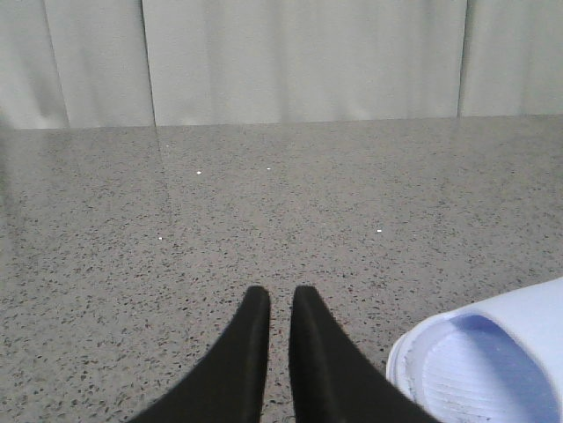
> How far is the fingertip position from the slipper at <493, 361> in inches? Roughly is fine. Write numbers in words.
five inches
